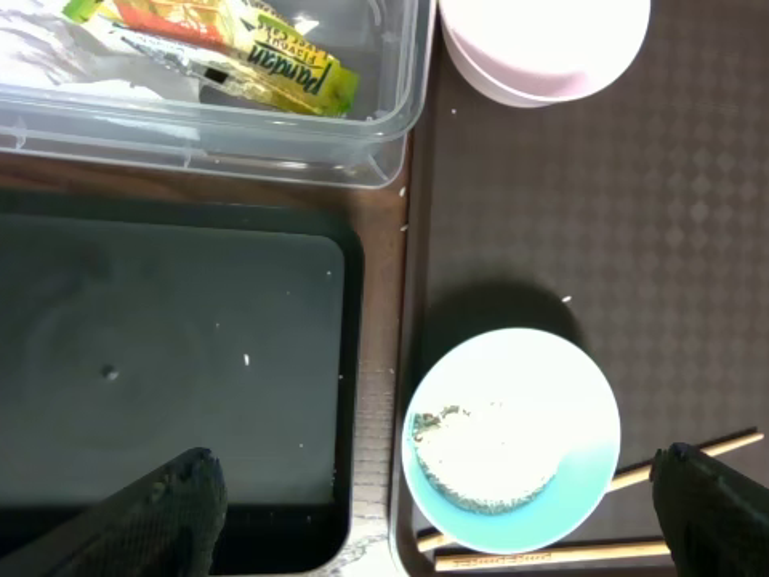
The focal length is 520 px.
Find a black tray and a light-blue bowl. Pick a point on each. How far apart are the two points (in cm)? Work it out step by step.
Black tray: pixel (119, 294), depth: about 28.5 cm
Light-blue bowl: pixel (524, 359), depth: about 30.7 cm
Gap in the image plane: about 23.0 cm
Depth gap = 30.7 - 28.5 = 2.2 cm
Distance = sqrt(gap in the image plane^2 + depth gap^2) = sqrt(23.0^2 + 2.2^2) = 23.1 cm
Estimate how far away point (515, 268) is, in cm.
32.3
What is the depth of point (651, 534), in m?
0.339
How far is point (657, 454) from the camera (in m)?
0.339
